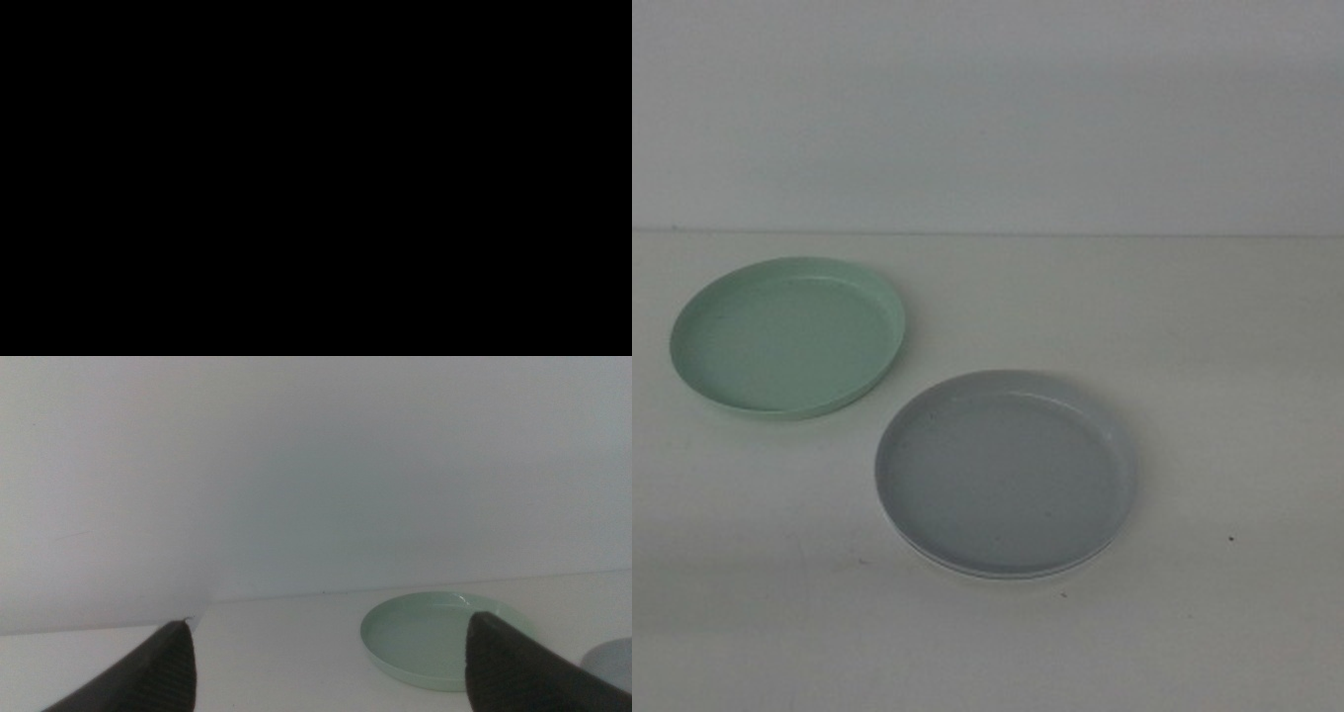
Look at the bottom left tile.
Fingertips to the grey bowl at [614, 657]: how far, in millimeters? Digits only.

449

